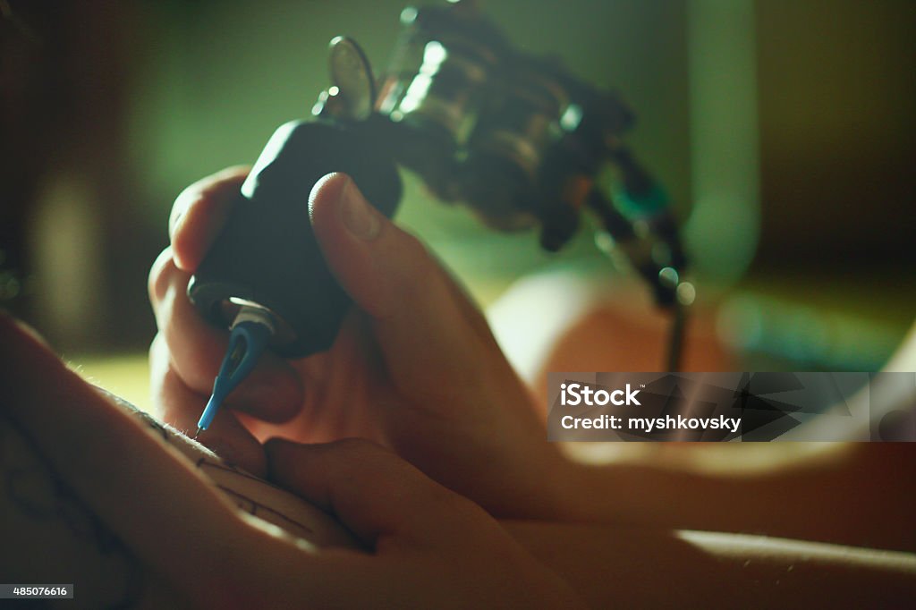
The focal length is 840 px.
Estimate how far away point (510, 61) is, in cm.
25.9
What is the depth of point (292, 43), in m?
0.253
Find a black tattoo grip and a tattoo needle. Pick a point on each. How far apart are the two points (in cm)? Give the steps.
Black tattoo grip: pixel (287, 235), depth ≈ 18.9 cm
Tattoo needle: pixel (238, 357), depth ≈ 18.5 cm
Offset across the image ≈ 2.9 cm
Depth offset = 18.9 − 18.5 = 0.4 cm
Straight-line distance = √(offset across the image² + depth offset²) = √(2.9² + 0.4²) = 2.9 cm
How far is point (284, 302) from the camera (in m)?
0.185
